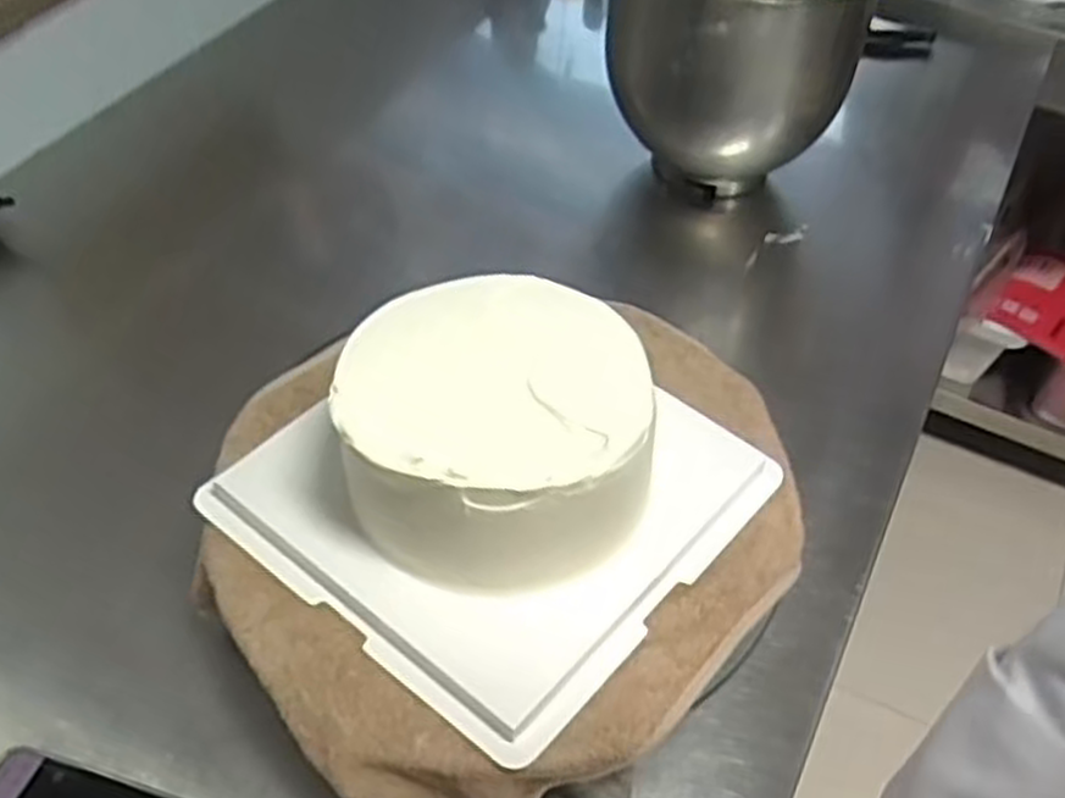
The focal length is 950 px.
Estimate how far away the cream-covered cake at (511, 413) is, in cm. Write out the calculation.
Edges: (329, 415), (656, 415)
Real size ≈ 16.3 cm
Size in the image = 656 - 329 = 327 px
Depth = focal length × real size / size in the image = 950 × 16.3 / 327 = 47.4 cm
